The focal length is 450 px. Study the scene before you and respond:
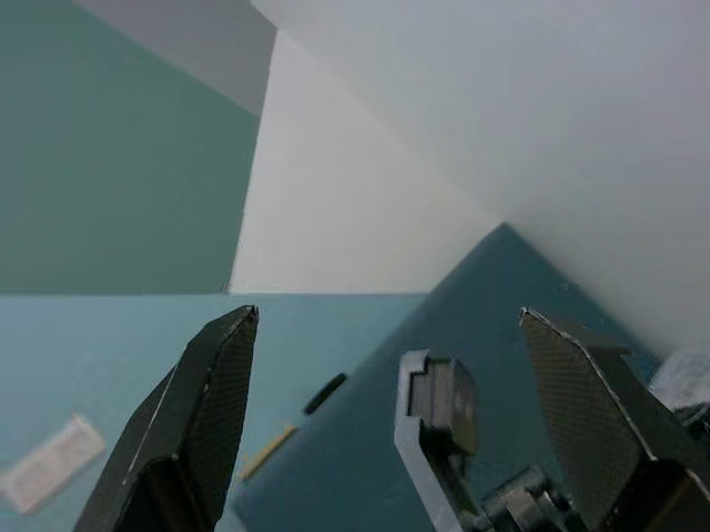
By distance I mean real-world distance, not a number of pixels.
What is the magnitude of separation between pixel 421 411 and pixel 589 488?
115 millimetres

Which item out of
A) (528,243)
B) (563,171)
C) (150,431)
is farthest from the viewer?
(528,243)

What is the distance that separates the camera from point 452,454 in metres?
0.187

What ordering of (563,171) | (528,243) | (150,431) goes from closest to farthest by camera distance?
(150,431) < (563,171) < (528,243)

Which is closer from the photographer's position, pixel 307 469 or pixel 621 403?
pixel 621 403

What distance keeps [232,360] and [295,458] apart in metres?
0.837

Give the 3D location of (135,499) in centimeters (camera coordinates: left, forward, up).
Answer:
(3.1, 6.1, -3.4)

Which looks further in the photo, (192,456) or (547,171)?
(547,171)

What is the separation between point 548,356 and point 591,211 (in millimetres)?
824

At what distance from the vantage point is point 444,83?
2.824 feet

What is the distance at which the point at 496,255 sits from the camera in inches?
37.25

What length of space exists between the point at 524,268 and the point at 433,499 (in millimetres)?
835

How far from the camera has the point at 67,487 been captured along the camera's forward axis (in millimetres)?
833

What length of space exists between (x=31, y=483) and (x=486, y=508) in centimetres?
96.6

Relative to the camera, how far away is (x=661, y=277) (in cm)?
79.8

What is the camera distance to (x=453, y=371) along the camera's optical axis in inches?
8.18

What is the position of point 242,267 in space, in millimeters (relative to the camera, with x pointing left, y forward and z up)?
(250, 984, -26)

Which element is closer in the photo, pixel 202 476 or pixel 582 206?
pixel 202 476

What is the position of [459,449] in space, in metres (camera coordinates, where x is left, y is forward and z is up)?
(-0.044, 0.187, -0.082)

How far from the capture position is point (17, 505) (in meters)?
0.816

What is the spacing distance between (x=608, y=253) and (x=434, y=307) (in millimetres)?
343

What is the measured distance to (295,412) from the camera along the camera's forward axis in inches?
36.30

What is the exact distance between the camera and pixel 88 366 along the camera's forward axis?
88.0 centimetres
